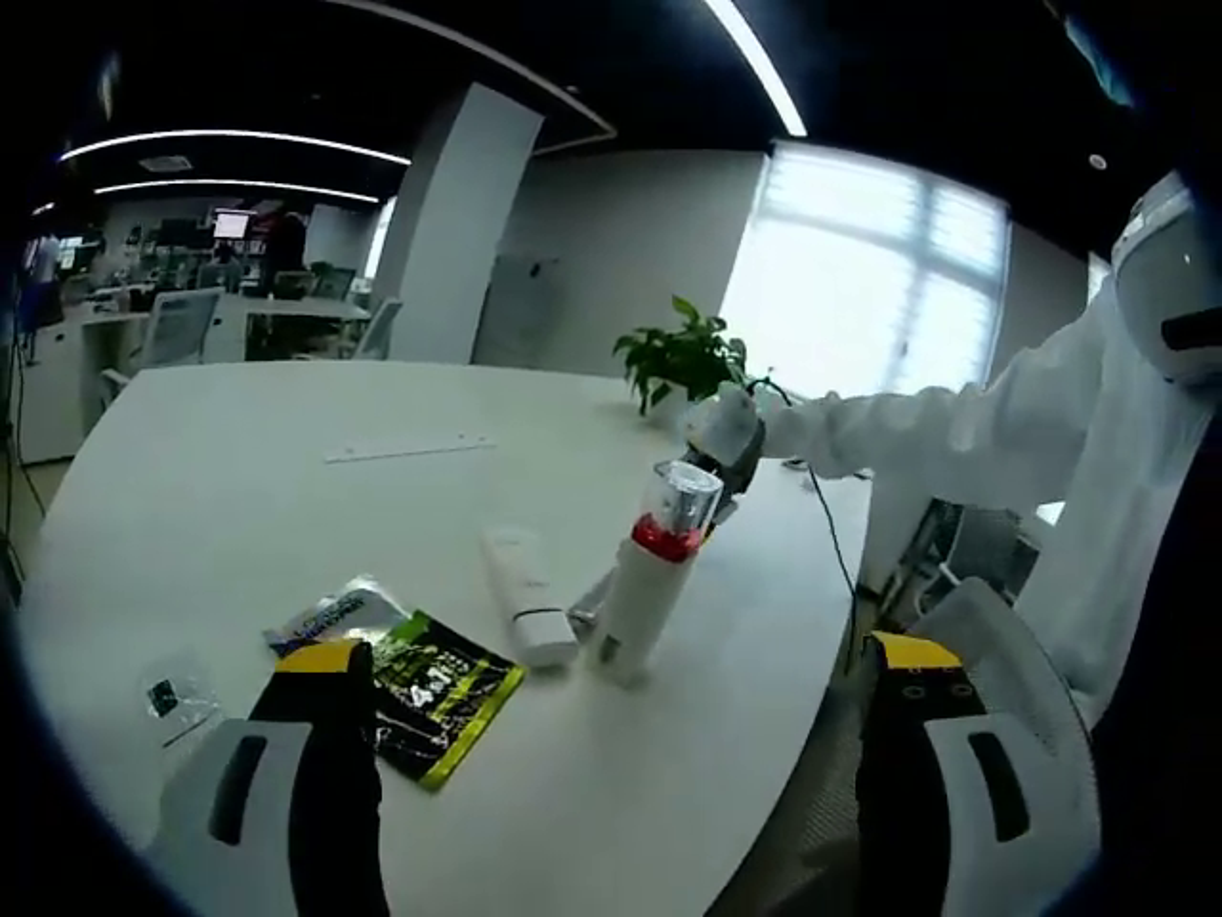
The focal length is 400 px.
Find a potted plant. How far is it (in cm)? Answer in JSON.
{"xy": [673, 367], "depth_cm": 101.2}
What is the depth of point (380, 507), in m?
0.380
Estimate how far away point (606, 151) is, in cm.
287.6
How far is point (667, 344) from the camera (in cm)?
104.5
